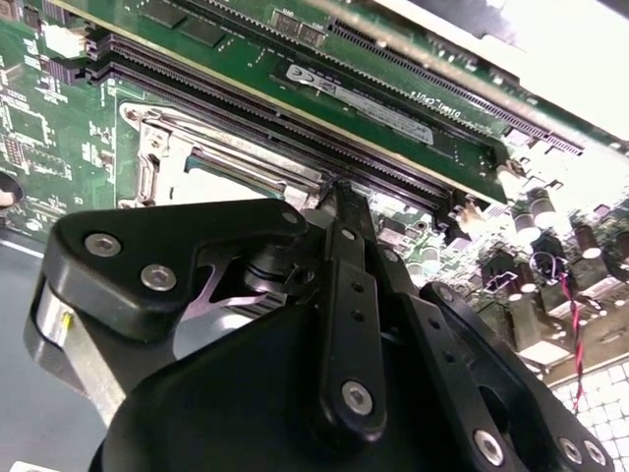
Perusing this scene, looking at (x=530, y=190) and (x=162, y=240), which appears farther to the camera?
(x=530, y=190)

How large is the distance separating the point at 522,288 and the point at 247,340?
0.140 m

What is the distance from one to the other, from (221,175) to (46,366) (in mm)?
94

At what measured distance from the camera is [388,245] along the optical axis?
0.174m

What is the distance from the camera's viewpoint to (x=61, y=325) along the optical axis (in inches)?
2.94

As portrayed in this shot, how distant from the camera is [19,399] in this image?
183mm

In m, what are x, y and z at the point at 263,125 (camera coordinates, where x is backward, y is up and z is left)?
(-0.143, 0.039, 0.018)

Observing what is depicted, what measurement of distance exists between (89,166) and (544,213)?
19.4 cm

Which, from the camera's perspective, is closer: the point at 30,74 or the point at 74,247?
the point at 74,247

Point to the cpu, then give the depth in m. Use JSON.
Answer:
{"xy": [224, 183], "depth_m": 0.160}

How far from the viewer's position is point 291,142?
14.5 cm

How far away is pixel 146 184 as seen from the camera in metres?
0.171

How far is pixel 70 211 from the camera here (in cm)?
20.6

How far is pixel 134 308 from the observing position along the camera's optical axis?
6.8 centimetres

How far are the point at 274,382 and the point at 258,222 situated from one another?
0.048 m

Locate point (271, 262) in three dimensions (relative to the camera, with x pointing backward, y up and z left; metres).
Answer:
(-0.111, -0.008, 0.012)

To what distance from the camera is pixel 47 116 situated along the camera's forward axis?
162 mm

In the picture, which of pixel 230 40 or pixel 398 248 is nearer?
pixel 230 40
